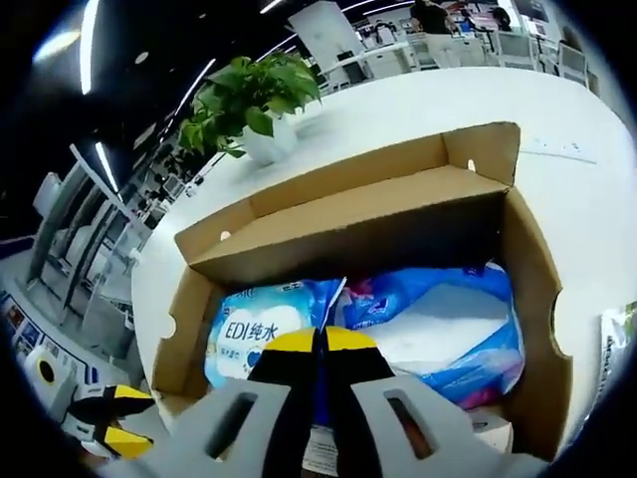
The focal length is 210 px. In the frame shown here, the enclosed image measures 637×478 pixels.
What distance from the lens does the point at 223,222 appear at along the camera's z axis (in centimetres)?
26.7

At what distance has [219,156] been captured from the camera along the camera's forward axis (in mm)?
1185

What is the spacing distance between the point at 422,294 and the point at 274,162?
50.1 centimetres

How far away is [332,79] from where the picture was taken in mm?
3337

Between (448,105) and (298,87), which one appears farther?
(298,87)

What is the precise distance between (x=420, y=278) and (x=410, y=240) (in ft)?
0.077

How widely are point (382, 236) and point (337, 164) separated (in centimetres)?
16.2

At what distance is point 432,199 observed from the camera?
0.104 metres

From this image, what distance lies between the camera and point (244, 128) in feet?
1.375

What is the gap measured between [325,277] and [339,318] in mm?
39

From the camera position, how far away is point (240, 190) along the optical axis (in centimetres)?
52.8

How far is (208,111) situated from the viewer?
37.7 cm

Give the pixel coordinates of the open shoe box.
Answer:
(518, 269)

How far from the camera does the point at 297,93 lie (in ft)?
1.342

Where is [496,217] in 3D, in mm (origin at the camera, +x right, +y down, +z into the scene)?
(101, -10, 88)

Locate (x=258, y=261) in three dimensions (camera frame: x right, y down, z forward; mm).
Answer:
(-50, 21, 165)

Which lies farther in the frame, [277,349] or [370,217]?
[370,217]

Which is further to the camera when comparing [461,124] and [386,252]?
[461,124]
